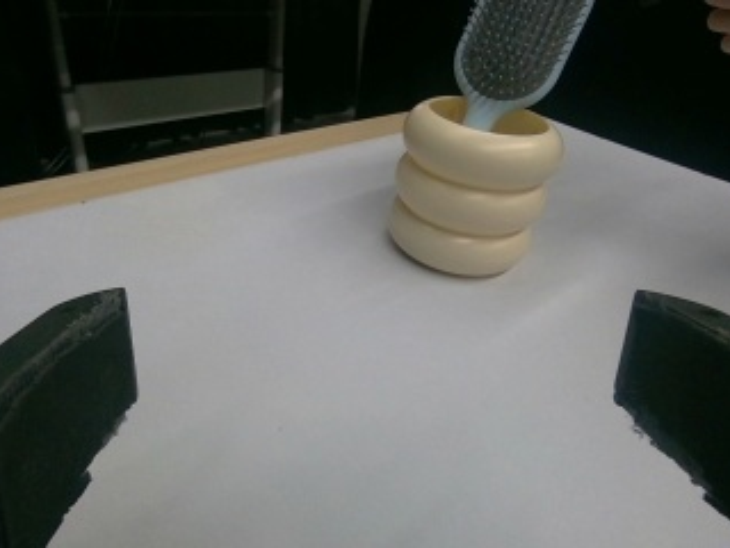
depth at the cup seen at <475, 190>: 0.309 m
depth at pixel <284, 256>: 0.340 m
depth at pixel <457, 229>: 0.323 m
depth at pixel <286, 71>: 2.119 m
